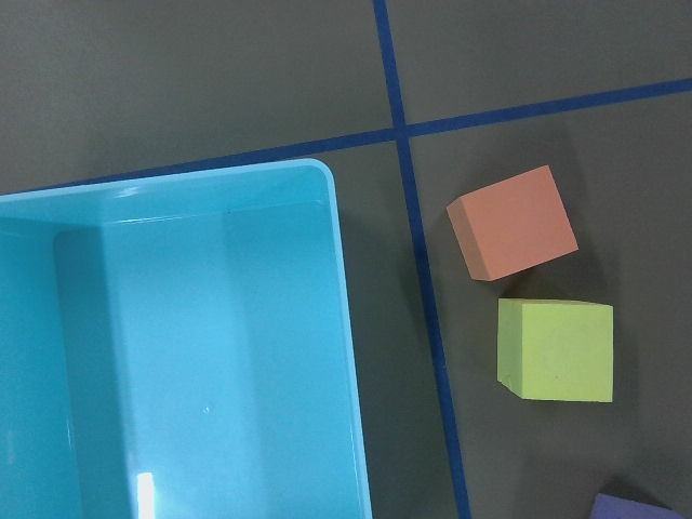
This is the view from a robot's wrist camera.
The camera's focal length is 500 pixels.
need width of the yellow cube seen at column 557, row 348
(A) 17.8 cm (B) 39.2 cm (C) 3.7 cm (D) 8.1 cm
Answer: (D) 8.1 cm
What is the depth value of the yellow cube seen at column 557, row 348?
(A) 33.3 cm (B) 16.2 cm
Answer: (A) 33.3 cm
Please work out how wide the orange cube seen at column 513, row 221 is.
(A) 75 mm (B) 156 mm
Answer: (A) 75 mm
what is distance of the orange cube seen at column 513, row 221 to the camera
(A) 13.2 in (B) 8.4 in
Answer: (A) 13.2 in
